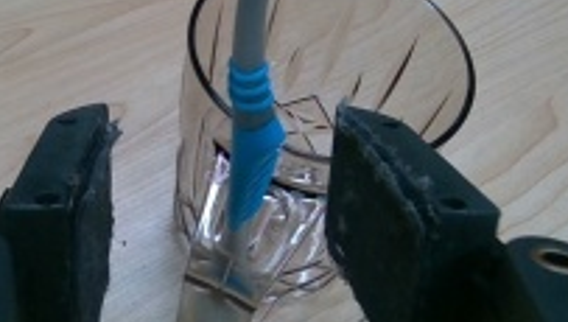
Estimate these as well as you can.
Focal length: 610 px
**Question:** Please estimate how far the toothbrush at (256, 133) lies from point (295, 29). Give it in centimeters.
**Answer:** 9.5 cm.

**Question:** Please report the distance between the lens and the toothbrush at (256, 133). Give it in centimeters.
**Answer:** 12.6 cm.

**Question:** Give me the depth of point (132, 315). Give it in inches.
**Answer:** 8.5 in.

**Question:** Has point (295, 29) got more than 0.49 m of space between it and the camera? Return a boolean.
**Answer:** False

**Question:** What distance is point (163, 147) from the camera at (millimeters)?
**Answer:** 257 mm.

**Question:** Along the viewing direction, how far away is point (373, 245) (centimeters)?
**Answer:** 9.2 cm.

